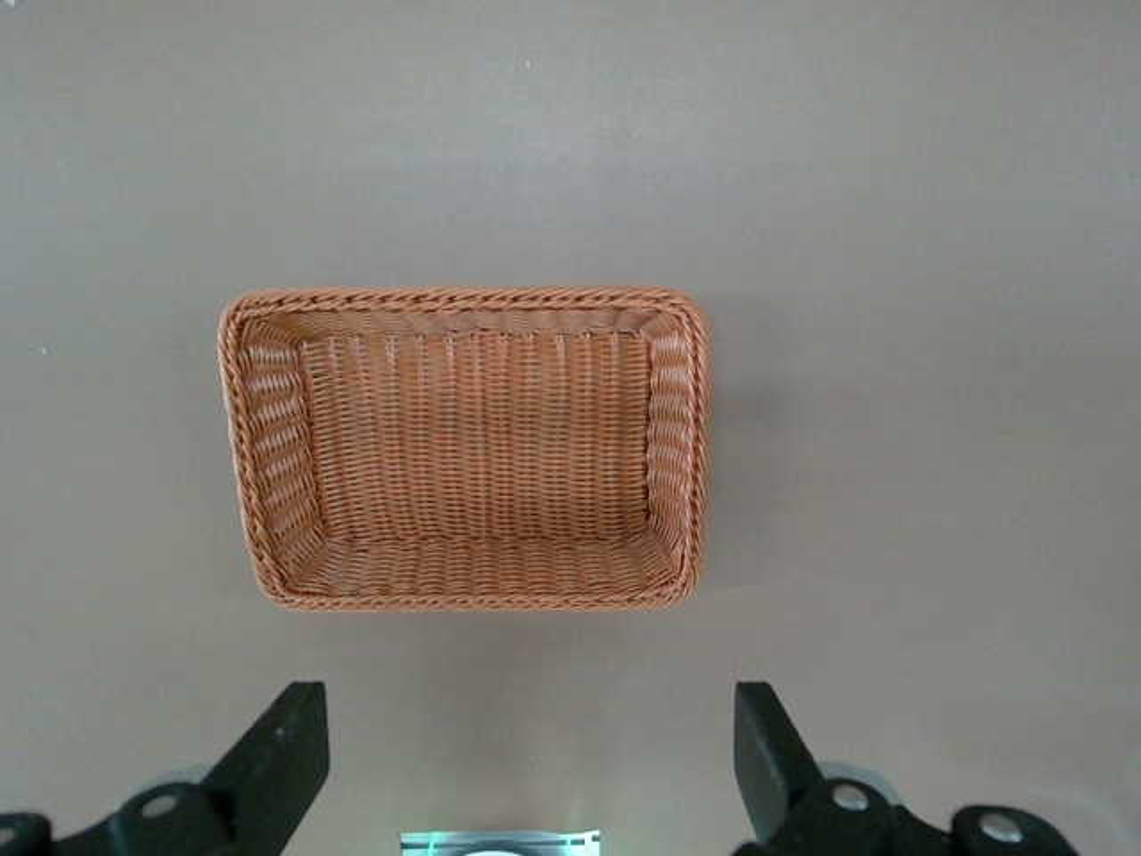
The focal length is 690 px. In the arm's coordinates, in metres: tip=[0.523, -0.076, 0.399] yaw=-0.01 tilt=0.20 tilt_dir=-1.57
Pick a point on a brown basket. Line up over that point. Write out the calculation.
Brown basket: at (464, 446)
Going straight down, the gripper lands at: (560, 372)
Gap right in the picture ≈ -0.079 m
Gap up in the picture ≈ -0.059 m
Picture right, in the arm's axes = (cos(yaw), sin(yaw)) = (cos(-0.01), sin(-0.01)) = (1.000, -0.010)
Picture up, in the arm's axes = (-sin(yaw), cos(yaw)) = (0.010, 1.000)
Move = gap right × picture right + gap up × picture up = -0.079 × (1.000, -0.010) + (-0.059) × (0.010, 1.000) = (-0.080, -0.058) m
New position = tip + move = (0.523, -0.076) + (-0.080, -0.058) = (0.443, -0.134) m
Distance to move = √((-0.080)² + (-0.058)²) = 0.099 m
Lined up already (within 0.02 m)? 0.099 ≥ 0.02, so no
